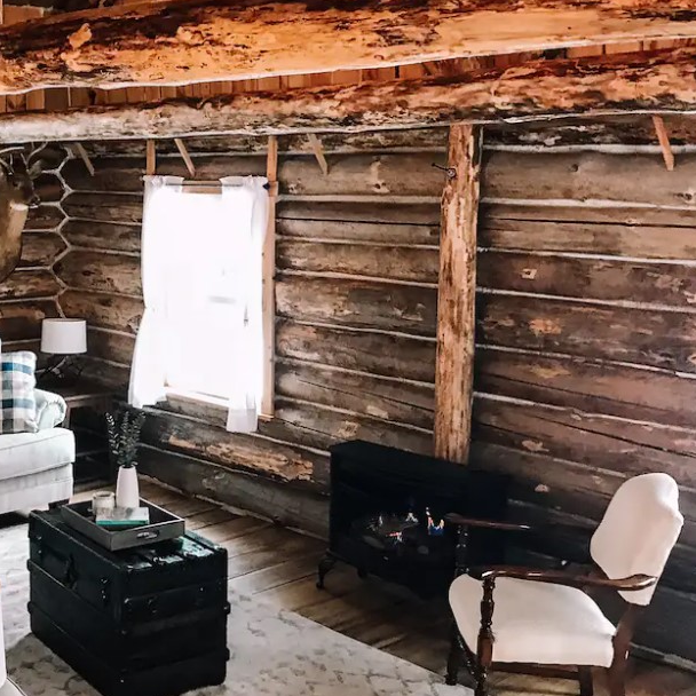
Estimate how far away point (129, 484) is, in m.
4.32
